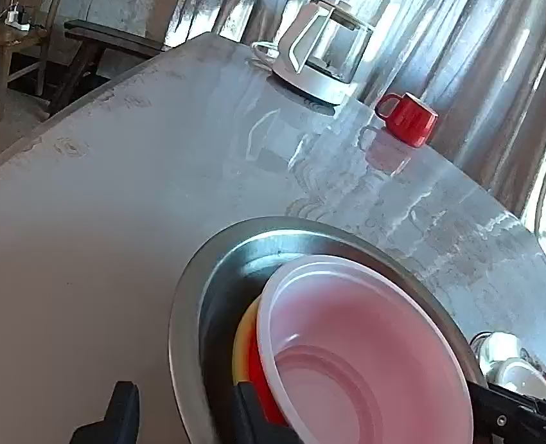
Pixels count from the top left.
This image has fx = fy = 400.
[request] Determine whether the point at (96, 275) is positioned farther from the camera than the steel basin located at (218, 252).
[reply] Yes.
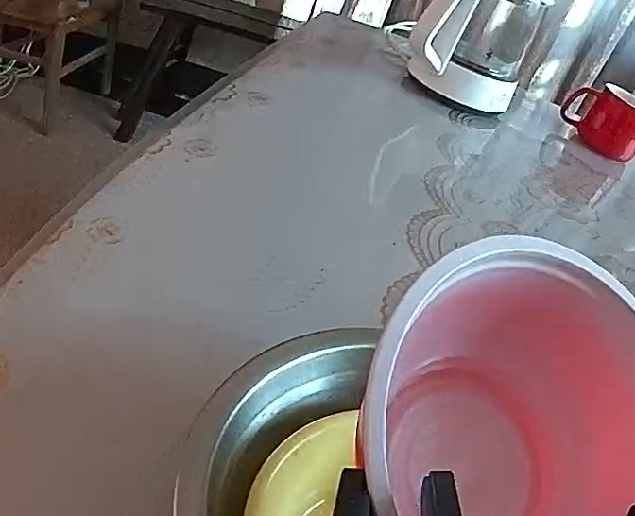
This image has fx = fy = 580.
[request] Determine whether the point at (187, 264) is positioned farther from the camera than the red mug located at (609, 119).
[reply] No.
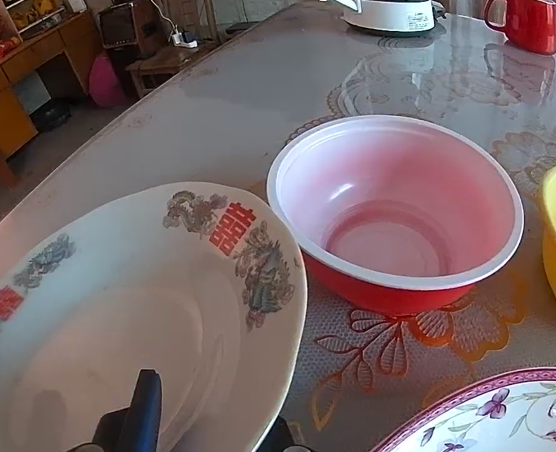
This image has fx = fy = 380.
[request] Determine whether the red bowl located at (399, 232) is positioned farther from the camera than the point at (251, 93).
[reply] No.
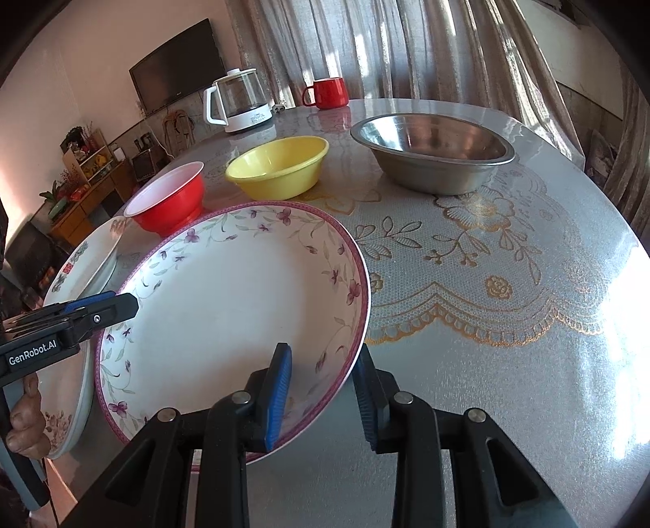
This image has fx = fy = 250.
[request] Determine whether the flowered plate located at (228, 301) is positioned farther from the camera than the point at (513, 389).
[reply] Yes.
